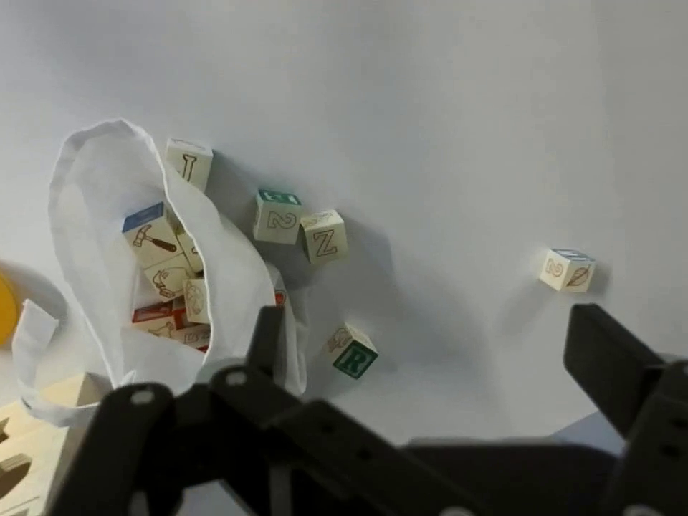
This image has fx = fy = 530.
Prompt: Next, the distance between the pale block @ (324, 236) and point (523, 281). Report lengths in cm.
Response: 20.4cm

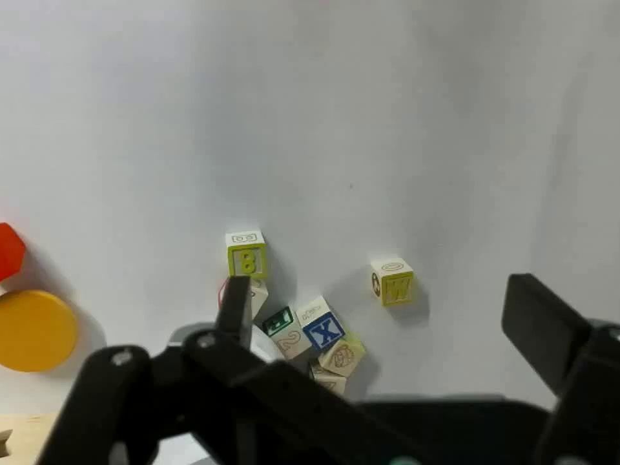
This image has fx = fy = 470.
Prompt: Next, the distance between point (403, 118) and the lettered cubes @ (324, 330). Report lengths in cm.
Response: 18.9cm

